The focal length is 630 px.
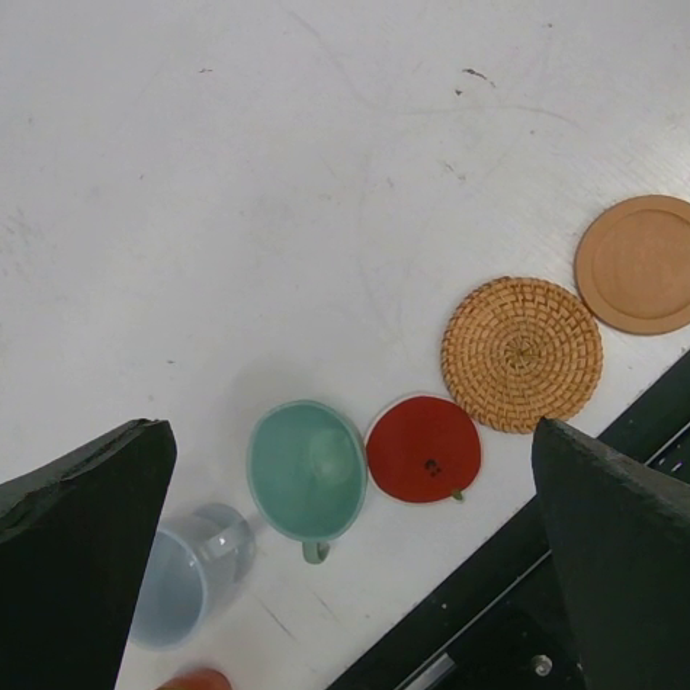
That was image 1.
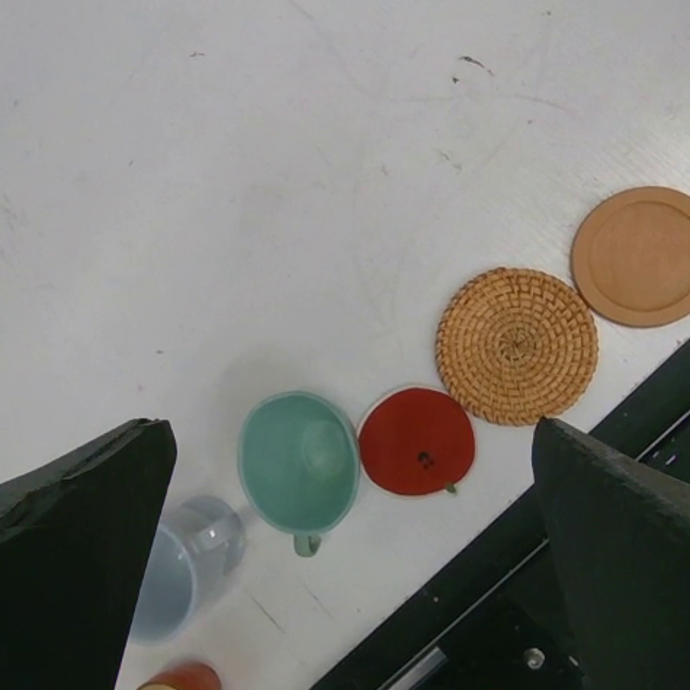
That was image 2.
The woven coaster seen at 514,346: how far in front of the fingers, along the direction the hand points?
roughly 19.7 centimeters
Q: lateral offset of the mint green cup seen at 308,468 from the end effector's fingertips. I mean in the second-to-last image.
left: 3.4 centimeters
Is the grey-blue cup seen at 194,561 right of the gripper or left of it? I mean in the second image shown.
left
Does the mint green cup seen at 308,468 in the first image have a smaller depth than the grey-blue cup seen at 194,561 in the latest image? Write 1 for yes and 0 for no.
0
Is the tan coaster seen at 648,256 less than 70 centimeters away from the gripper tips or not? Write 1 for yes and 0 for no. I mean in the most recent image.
1
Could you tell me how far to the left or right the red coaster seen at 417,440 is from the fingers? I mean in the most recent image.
right: 4.7 centimeters
